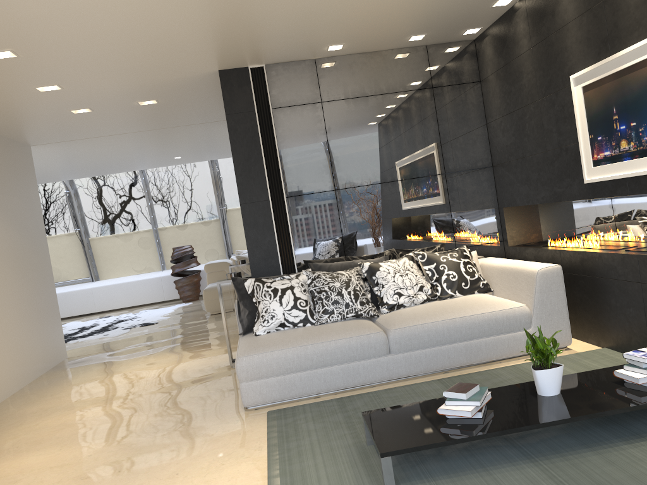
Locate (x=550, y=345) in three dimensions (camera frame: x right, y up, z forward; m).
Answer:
(1.22, -0.55, 3.02)

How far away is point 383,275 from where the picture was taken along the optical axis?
492 centimetres

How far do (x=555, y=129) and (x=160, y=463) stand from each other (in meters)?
3.81

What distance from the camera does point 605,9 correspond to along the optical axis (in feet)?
12.1

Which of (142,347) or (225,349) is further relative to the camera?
(142,347)

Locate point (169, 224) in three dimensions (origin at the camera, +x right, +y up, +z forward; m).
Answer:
(-3.58, 0.42, 13.05)

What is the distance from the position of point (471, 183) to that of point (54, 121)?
4.70m

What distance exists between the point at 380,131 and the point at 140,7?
8.61 feet

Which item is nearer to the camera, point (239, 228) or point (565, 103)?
point (565, 103)

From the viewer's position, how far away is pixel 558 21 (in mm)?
4242

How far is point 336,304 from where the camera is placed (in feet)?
15.4

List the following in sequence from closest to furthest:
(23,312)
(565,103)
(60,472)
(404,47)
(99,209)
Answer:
1. (60,472)
2. (565,103)
3. (404,47)
4. (23,312)
5. (99,209)

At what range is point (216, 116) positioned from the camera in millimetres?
7474

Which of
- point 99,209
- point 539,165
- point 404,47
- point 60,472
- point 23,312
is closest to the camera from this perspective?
point 60,472

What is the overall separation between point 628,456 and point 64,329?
10303mm

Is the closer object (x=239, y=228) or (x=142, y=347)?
(x=142, y=347)

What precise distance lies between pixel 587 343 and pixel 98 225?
36.3 ft

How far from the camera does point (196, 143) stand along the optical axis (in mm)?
9325

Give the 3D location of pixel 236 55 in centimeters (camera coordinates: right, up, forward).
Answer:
(-79, 169, 506)

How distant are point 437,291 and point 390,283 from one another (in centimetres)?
46

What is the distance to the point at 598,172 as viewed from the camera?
158 inches

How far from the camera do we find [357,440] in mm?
3267

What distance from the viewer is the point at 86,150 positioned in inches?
332
